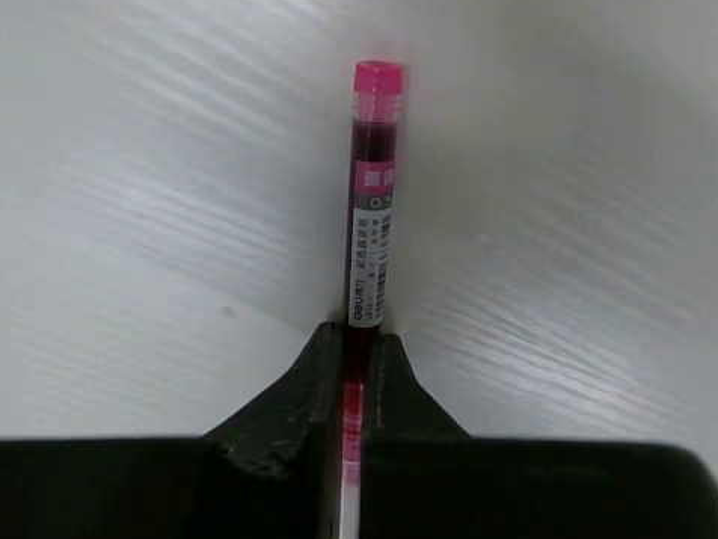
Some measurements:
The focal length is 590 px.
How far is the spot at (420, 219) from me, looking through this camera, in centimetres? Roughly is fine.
About 13 cm.
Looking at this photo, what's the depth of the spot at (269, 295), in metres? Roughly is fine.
Estimated at 0.14 m.
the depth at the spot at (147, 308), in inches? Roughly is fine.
Its depth is about 6 in.
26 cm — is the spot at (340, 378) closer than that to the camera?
Yes.
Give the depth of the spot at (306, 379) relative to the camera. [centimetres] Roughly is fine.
Its depth is about 11 cm.
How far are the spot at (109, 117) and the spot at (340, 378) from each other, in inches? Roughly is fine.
Straight line: 3 in.
